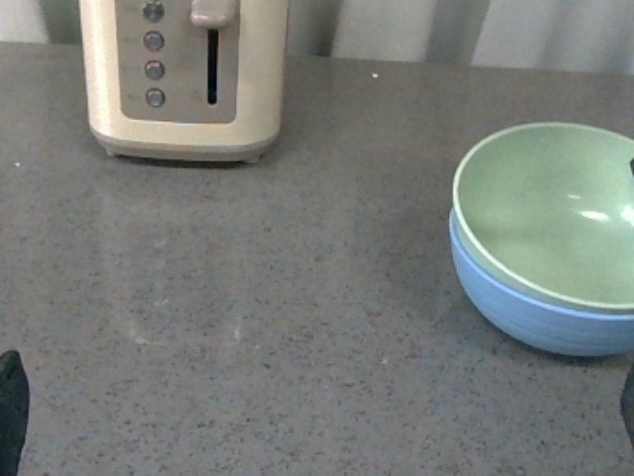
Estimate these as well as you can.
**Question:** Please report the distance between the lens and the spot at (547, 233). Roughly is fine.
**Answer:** 46 cm

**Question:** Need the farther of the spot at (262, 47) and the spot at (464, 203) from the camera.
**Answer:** The spot at (262, 47)

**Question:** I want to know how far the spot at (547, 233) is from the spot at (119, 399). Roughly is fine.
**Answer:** 28 cm

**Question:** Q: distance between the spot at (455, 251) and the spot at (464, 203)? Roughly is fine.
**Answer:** 3 cm

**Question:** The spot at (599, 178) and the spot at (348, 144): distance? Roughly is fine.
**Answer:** 22 cm

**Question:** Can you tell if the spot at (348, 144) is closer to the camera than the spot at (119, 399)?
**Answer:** No

